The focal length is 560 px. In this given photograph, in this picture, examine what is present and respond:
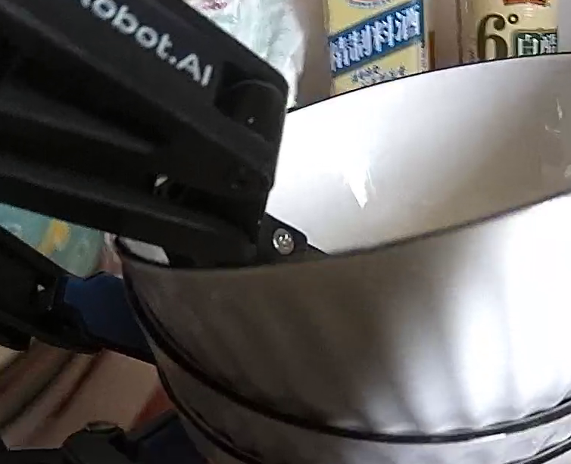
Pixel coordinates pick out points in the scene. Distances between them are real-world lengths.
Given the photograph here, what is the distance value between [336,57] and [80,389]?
10.79 inches

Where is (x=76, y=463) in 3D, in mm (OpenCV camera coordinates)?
(-34, 35, 79)

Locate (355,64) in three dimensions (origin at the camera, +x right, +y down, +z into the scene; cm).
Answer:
(4.5, -11.6, 37.6)

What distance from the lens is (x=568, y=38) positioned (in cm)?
37.7

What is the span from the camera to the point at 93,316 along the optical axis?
13.1 centimetres

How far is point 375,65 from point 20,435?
12.22 inches

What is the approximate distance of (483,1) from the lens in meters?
0.331

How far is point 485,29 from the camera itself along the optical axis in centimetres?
33.8

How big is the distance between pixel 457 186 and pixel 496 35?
242 mm

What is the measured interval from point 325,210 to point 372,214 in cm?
1.3

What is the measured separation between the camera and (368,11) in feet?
1.166

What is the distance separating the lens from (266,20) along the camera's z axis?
1.415 feet

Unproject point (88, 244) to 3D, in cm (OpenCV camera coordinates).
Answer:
(-9.4, 0.5, 25.6)

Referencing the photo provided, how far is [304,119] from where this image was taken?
0.145 metres

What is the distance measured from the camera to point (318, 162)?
14.6 centimetres

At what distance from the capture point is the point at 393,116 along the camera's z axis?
0.146 meters
